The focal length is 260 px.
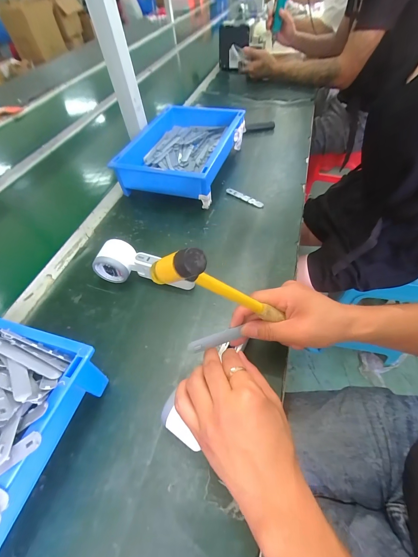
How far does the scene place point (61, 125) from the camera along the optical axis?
136.6 cm

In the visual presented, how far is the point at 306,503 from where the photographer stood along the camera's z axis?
207 millimetres

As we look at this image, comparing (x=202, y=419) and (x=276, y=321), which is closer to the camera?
(x=202, y=419)

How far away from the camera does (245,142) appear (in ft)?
2.45

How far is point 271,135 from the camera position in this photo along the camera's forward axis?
774 millimetres

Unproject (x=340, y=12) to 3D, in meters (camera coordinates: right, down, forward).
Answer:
(0.688, -1.387, 1.355)

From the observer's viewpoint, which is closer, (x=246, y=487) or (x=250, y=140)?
(x=246, y=487)

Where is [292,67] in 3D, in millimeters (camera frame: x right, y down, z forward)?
(325, -825, 1017)

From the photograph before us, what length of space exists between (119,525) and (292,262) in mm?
407

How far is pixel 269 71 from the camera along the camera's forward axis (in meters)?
1.11

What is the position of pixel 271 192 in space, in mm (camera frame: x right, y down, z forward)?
(140, -192, 579)

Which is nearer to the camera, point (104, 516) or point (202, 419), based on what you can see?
point (202, 419)

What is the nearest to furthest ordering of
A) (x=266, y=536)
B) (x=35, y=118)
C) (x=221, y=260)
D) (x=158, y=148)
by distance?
1. (x=266, y=536)
2. (x=221, y=260)
3. (x=158, y=148)
4. (x=35, y=118)

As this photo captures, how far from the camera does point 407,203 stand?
0.55 m

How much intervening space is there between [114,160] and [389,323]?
1.789 ft

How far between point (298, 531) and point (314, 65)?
1308 mm

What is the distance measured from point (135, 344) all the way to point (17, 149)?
5.563 feet

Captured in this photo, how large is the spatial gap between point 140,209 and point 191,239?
0.16 metres

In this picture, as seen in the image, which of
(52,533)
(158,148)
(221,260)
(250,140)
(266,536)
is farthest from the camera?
(250,140)

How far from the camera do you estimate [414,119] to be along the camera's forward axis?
0.48 m

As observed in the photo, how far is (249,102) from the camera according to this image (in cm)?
96.1

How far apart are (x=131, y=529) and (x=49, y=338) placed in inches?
8.44

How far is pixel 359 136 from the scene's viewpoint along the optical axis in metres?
1.12
